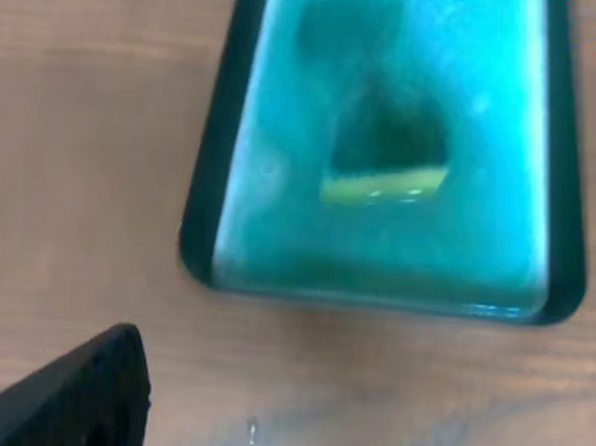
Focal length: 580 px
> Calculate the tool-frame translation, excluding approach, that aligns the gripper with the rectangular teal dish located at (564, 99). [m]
0.108 metres right / 0.047 metres down
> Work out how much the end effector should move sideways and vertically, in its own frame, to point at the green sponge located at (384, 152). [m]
0.003 metres right / 0.057 metres down
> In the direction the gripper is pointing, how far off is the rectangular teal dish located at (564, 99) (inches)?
9.6 inches
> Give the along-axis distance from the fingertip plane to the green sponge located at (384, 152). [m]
0.193 metres
